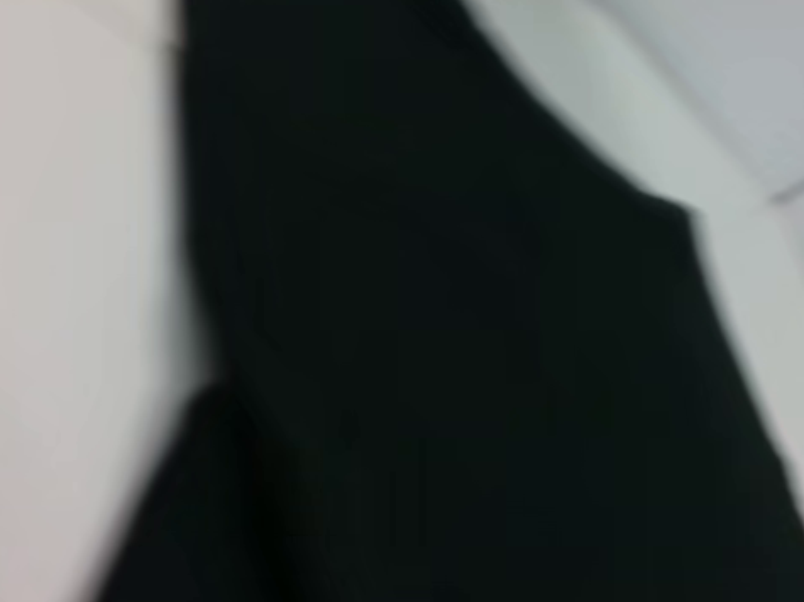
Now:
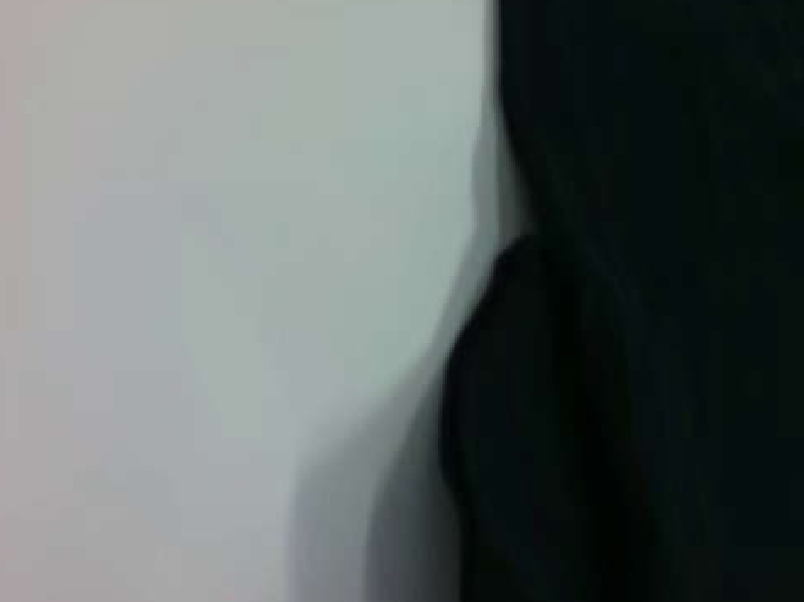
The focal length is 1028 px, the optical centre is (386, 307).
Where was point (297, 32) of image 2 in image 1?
[4, 193]
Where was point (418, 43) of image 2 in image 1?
[134, 195]
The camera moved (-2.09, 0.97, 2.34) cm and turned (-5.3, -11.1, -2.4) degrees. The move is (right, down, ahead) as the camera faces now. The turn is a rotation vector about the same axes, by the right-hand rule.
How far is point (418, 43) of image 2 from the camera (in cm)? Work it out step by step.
Match in image 1: (134, 195)
Lens distortion: small
Corrected for the turn = (134, 195) rotated by (5.3, 11.1, 2.4) degrees = (343, 95)
Shift in x = 343 - 418 = -75 px
Pixels from centre = 343 - 386 = -43 px
Depth = (focal length * move right - pixels from centre * move ahead) / shift = (1028 * (-2.09) - (-43) * 2.34) / (-75) = (-2148.52 - (-100.62)) / (-75) = -2047.9 / (-75) = 27.3 cm
